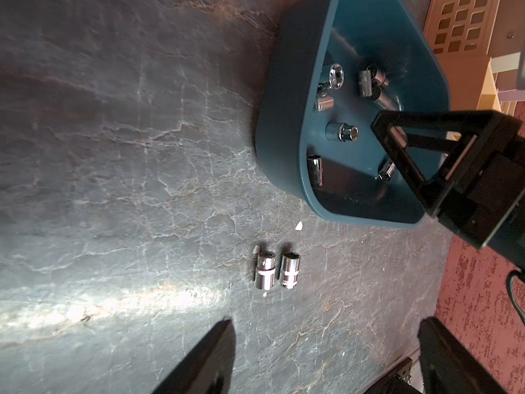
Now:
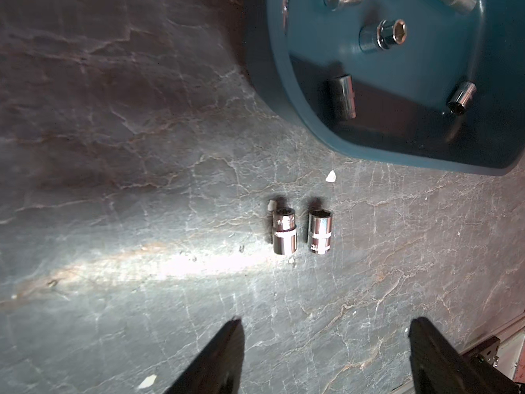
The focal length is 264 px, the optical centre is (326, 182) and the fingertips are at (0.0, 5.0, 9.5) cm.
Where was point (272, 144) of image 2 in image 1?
[262, 202]
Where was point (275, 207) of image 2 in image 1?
[258, 251]
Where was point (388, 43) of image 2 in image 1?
[346, 139]
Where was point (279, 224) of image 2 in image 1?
[263, 265]
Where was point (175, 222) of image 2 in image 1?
[187, 264]
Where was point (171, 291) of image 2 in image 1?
[174, 323]
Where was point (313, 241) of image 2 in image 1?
[284, 278]
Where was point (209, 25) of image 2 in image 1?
[233, 120]
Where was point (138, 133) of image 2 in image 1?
[173, 195]
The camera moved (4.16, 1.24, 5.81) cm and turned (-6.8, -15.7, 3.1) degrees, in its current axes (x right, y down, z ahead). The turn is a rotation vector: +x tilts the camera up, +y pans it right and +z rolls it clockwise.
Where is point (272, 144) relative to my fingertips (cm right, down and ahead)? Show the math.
In image 1: (262, 202)
Lens distortion: small
With the camera's turn undone = (262, 202) rotated by (6.8, 15.7, -3.1) degrees = (336, 172)
Parallax in x = 336 - 272 = 64 px
Pixels from centre = 336 - 326 = 10 px
Depth = (focal length × move right - pixels from centre × move ahead) / parallax = (264 × 4.16 - 10 × 5.81) / 64 = (1098.24 - 58.1) / 64 = 1040.14 / 64 = 16.3 cm
Right of the camera = (x - centre x) × depth / focal length = (272 - 326) × 16.3 / 264 = -3.3 cm
Down from the camera = (y - centre y) × depth / focal length = (144 - 182) × 16.3 / 264 = -2.3 cm
From the fingertips = (right, down, depth) - fingertips = (-3.3, -2.3, 16.3) - (0.0, 5.0, 9.5) = (-3.3, -7.3, 6.8) cm
Between the fingers? no
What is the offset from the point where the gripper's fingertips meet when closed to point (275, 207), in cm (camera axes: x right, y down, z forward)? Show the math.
In image 1: (258, 251)
Lens distortion: small
With the camera's turn undone = (258, 251) rotated by (6.8, 15.7, -3.1) degrees = (335, 218)
Parallax in x = 335 - 275 = 60 px
Pixels from centre = 335 - 326 = 9 px
Depth = (focal length × move right - pixels from centre × move ahead) / parallax = (264 × 4.16 - 9 × 5.81) / 60 = (1098.24 - 52.29) / 60 = 1045.95 / 60 = 17.4 cm
Right of the camera = (x - centre x) × depth / focal length = (275 - 326) × 17.4 / 264 = -3.4 cm
Down from the camera = (y - centre y) × depth / focal length = (207 - 182) × 17.4 / 264 = 1.6 cm
From the fingertips = (right, down, depth) - fingertips = (-3.4, 1.6, 17.4) - (0.0, 5.0, 9.5) = (-3.4, -3.4, 7.9) cm
Between the fingers? no
